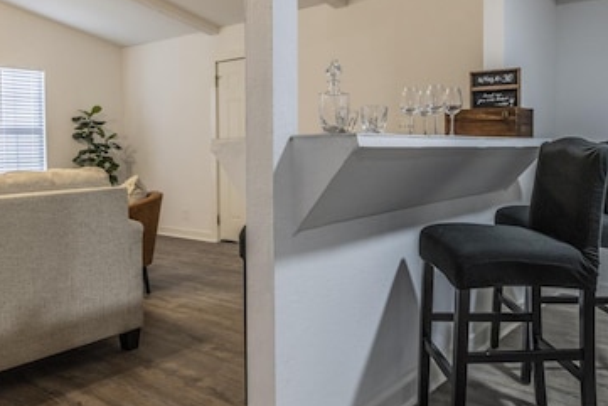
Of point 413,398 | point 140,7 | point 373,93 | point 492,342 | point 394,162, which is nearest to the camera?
point 394,162

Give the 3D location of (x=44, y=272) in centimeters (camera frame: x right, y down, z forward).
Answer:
(-114, 30, 238)

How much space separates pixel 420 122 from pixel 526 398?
2.04 metres

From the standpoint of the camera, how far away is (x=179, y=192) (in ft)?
20.8

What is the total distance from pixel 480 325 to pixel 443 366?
1.01 meters

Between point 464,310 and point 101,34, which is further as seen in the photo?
point 101,34

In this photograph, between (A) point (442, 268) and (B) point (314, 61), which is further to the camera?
(B) point (314, 61)

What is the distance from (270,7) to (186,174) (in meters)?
5.02

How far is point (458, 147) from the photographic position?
175cm

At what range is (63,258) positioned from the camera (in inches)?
95.9

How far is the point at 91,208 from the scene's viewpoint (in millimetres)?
2522

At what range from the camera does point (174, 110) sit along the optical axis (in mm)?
6298

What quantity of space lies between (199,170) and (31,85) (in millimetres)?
2297

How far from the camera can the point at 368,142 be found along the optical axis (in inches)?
52.4

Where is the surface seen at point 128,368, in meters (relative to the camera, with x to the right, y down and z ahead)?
(-0.82, 0.76, 2.57)

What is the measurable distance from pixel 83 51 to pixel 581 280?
255 inches

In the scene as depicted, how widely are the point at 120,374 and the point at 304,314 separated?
1304 mm

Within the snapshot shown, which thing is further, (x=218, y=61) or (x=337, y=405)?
(x=218, y=61)

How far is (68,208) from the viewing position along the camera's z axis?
7.97ft

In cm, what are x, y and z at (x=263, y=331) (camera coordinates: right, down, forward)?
(-11, 36, 153)

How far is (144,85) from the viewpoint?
6662 mm

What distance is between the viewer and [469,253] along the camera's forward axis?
1596 millimetres

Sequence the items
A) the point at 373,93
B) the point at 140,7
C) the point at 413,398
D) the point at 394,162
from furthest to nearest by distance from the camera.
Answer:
the point at 140,7 > the point at 373,93 > the point at 413,398 > the point at 394,162
